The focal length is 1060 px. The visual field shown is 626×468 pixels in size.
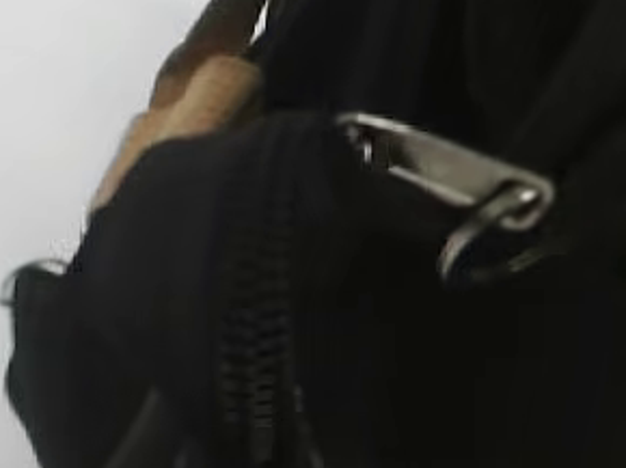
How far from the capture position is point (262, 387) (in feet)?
0.319

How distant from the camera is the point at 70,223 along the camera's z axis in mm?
376

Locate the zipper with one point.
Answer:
(253, 335)

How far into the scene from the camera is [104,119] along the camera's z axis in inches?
15.71

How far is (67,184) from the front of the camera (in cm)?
38.5

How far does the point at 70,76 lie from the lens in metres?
0.414
